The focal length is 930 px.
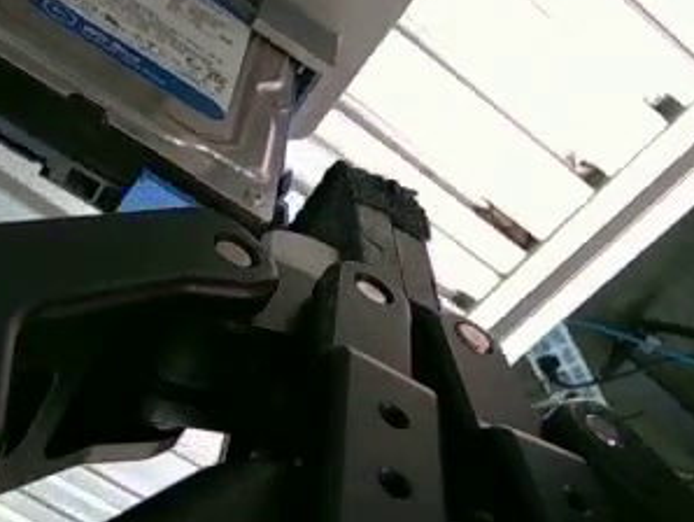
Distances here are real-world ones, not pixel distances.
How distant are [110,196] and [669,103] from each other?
0.25 m

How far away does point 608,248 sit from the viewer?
407mm

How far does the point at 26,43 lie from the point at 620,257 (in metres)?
0.28

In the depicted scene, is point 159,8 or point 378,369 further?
point 159,8

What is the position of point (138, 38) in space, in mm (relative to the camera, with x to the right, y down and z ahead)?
(-58, -61, 253)

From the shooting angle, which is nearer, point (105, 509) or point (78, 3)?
point (78, 3)

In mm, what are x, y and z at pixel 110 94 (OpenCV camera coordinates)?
(-56, -40, 218)

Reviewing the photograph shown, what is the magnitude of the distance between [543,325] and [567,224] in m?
0.05

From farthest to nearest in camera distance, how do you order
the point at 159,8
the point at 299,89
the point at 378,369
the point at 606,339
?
the point at 606,339, the point at 299,89, the point at 159,8, the point at 378,369

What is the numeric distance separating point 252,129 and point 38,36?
0.06m

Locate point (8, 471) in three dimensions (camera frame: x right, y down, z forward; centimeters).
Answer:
(-3.4, 2.1, 9.0)

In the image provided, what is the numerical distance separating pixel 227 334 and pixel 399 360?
21mm

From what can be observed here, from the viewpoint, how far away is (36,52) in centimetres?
21.2

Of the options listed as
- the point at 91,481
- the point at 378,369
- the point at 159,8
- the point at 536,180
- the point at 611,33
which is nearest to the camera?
the point at 378,369

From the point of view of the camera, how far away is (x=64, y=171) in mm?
218

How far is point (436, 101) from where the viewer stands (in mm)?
375

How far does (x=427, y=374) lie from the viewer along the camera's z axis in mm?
121

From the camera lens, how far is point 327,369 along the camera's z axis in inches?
3.84

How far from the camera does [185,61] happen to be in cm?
26.1

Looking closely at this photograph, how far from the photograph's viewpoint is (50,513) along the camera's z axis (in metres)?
0.50

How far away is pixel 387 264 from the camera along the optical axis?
0.14 m

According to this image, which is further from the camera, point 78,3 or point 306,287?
point 78,3

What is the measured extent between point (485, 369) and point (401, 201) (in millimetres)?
51
